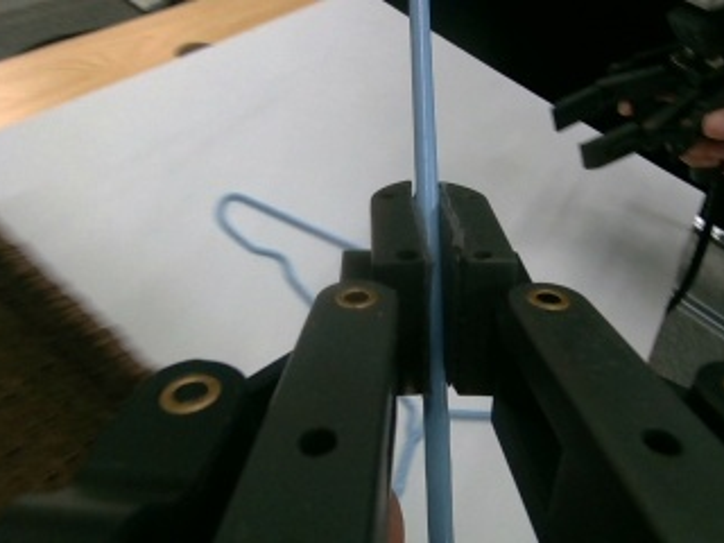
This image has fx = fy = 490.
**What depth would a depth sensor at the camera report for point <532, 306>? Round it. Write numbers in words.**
Seven centimetres

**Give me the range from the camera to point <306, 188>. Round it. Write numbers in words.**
Forty-one centimetres

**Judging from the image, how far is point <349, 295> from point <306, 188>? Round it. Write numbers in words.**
Thirty-four centimetres

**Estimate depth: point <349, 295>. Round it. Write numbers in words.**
Eight centimetres

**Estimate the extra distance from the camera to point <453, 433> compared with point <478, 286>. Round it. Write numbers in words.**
Twenty-three centimetres

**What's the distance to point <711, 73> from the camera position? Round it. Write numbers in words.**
Thirty-two centimetres

